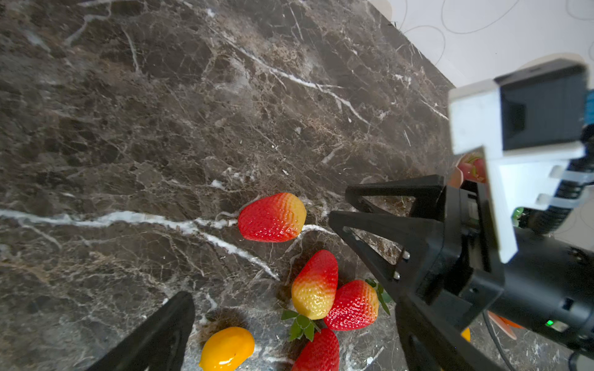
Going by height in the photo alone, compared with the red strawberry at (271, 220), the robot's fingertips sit lower.
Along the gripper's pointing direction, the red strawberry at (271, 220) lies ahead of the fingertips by 8.3 cm.
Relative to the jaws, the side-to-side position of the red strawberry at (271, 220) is 1.8 cm left.
